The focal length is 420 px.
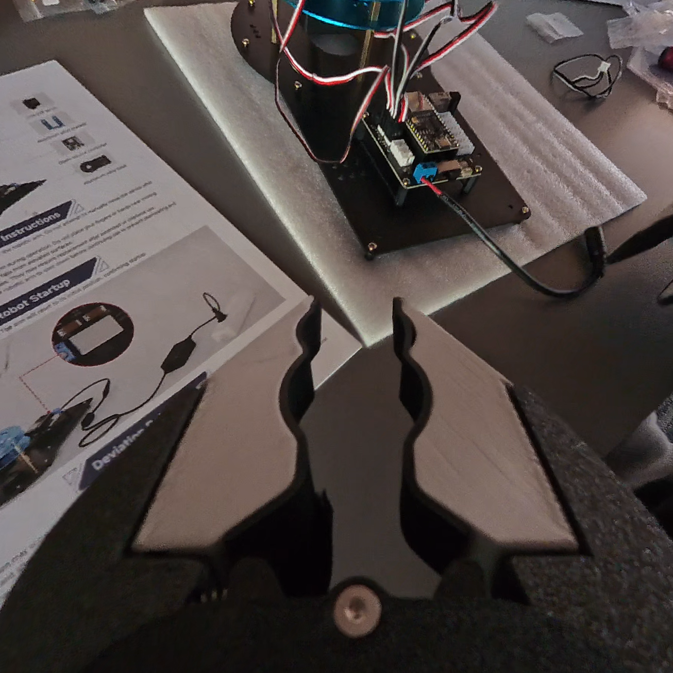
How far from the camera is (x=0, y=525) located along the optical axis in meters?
0.171

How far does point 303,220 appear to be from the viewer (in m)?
0.261

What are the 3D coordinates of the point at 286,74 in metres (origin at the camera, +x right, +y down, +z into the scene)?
(-0.034, -0.190, 0.310)

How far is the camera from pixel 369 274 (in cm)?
24.9

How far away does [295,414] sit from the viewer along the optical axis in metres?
0.099

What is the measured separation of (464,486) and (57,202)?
0.267 m

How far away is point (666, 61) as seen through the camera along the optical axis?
1.396 ft

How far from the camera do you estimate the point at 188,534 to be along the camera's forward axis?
0.065m

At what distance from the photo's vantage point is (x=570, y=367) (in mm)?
243

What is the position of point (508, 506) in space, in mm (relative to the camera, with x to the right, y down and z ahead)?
(29, 28, 66)

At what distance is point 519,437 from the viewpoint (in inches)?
3.09

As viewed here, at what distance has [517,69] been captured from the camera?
1.265 ft

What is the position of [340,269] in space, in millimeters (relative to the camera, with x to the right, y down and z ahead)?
(4, -39, 248)

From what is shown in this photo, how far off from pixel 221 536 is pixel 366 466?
0.144 m

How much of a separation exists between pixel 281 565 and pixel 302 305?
0.120m
